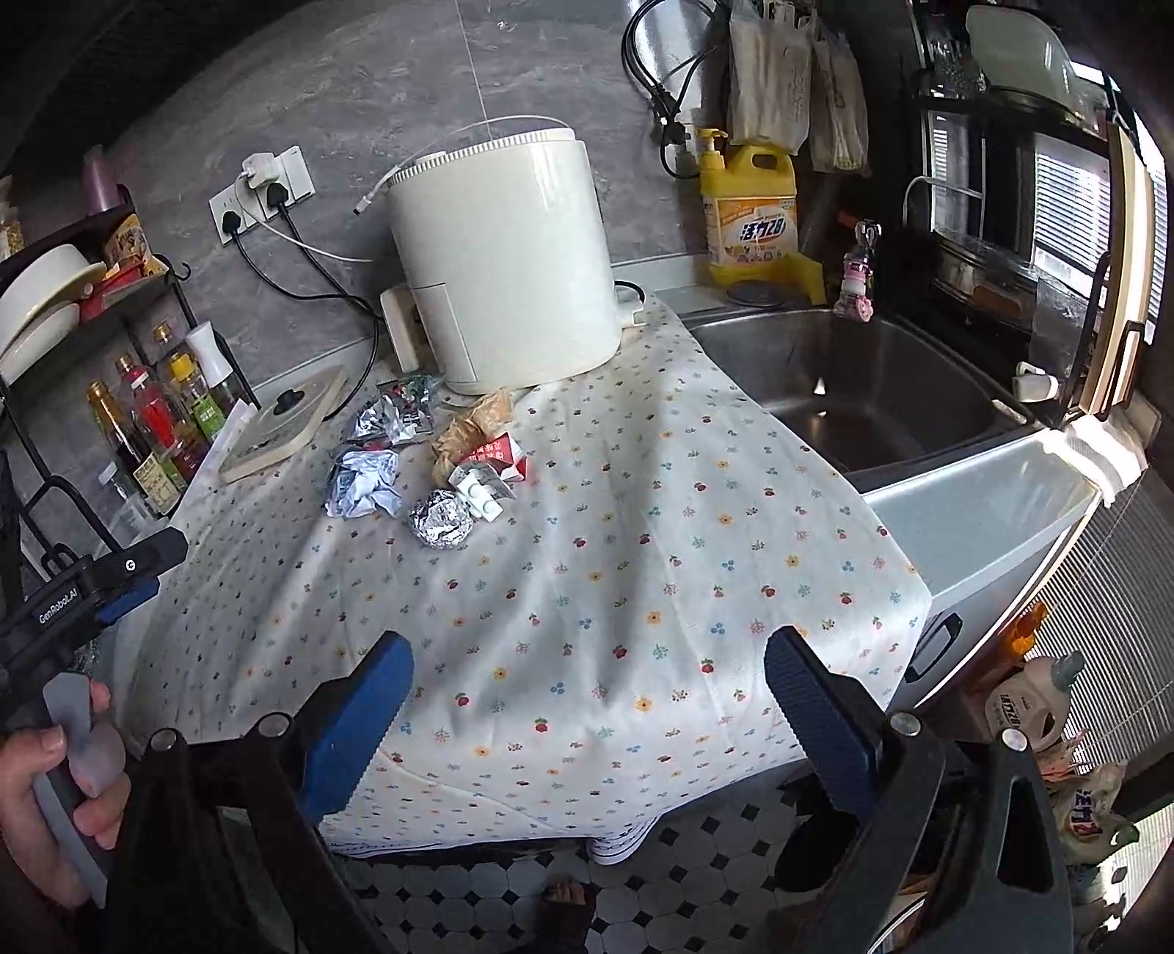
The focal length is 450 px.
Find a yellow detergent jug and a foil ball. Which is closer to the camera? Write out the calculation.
Yellow detergent jug: pixel (747, 213), depth ~ 50.1 cm
Foil ball: pixel (438, 520), depth ~ 29.9 cm
Compare the depths: 29.9 < 50.1
Closer: foil ball
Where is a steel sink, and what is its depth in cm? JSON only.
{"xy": [858, 382], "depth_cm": 53.5}
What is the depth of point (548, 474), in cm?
35.0
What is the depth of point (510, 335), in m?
0.407
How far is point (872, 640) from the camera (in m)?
0.208
